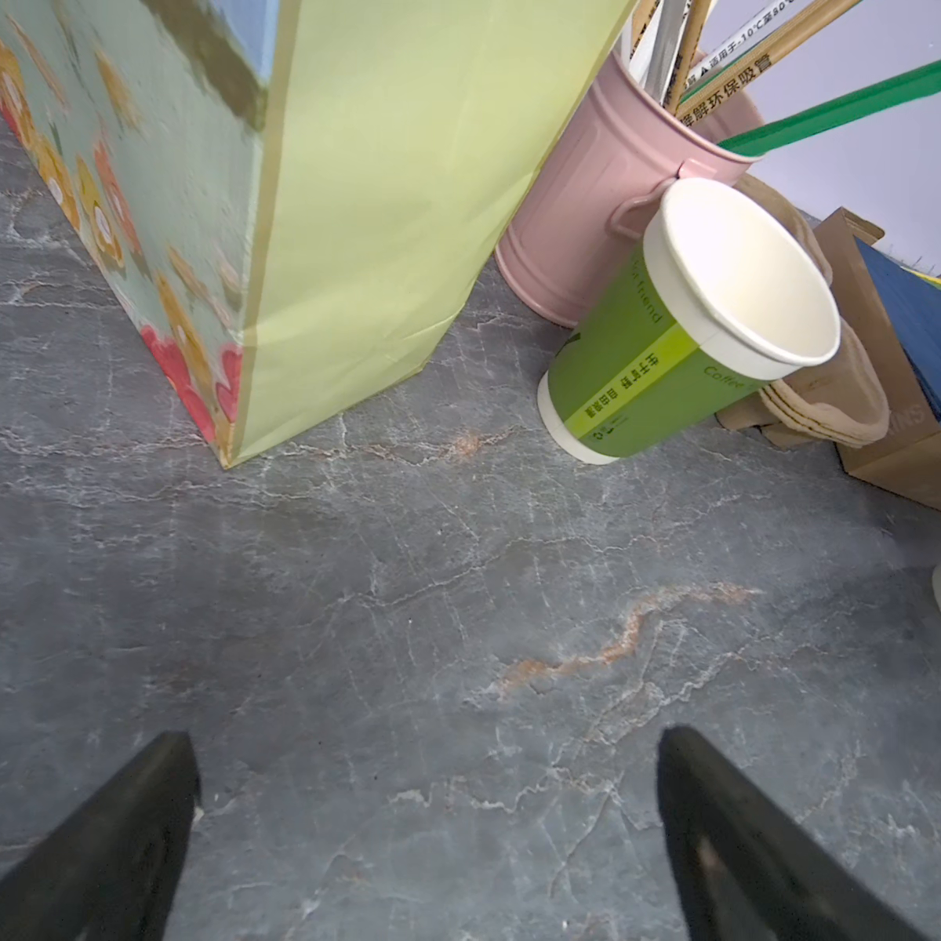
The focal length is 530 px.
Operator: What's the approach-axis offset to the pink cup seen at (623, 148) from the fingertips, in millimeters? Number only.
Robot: 217
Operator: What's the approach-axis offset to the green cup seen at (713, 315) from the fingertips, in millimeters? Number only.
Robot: 128
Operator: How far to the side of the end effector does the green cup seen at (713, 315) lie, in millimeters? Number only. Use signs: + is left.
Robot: -108
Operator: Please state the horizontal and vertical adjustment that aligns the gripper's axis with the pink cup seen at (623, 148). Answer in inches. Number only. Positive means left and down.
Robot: -3.9, -3.9
